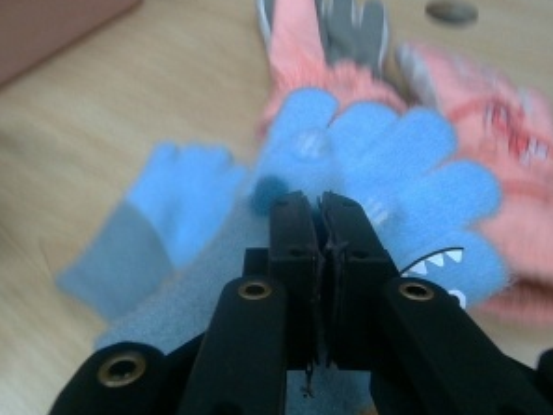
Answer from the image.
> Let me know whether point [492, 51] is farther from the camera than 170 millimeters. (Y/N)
Y
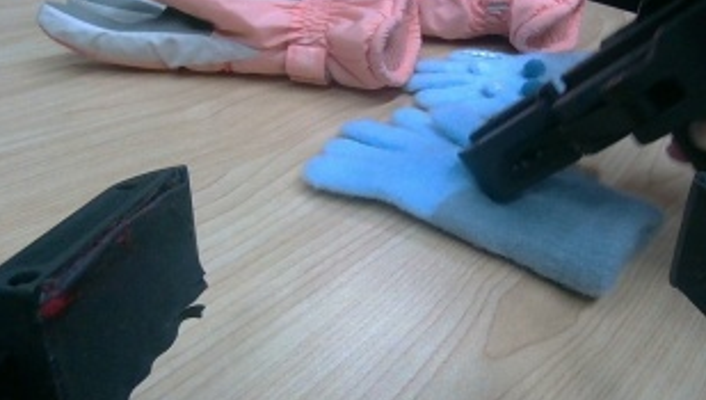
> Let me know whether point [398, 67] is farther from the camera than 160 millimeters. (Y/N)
Y
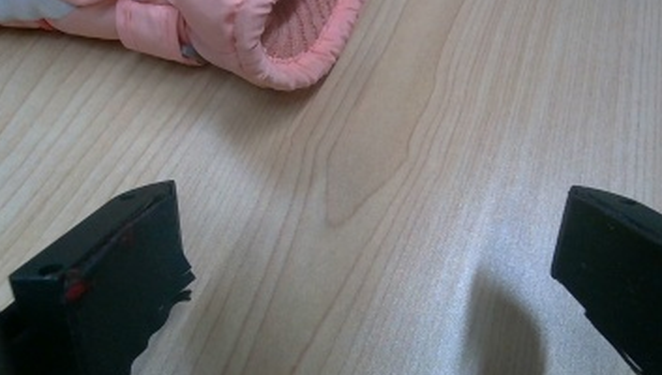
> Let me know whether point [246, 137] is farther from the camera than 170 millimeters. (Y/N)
N
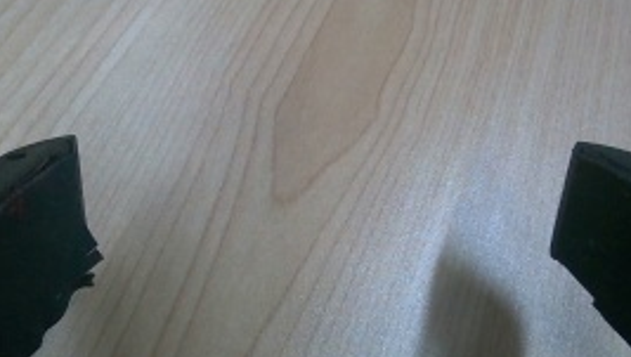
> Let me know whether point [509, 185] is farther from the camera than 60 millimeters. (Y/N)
Y
